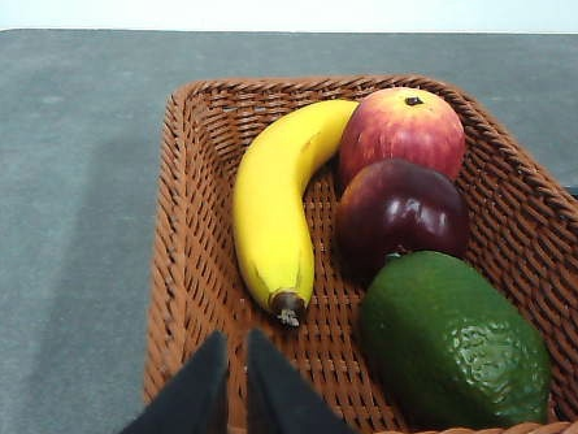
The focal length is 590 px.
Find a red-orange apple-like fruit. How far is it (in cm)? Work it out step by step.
Location: (403, 130)
Edge pixels: (341, 137), (463, 131)
Size in the image = sqrt((463 - 341)^2 + (137 - 131)^2) = 122 px
Actual size: about 6.8 cm
Distance from the camera = focal length * actual size / size in the image = 590 * 6.8 / 122 = 32.9 cm
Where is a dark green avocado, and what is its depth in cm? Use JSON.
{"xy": [455, 342], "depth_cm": 21.1}
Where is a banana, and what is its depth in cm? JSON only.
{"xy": [278, 207], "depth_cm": 29.9}
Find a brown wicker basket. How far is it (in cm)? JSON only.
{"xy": [190, 220], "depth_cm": 27.0}
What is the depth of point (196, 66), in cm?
61.4
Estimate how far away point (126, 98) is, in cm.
53.8
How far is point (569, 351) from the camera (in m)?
0.248
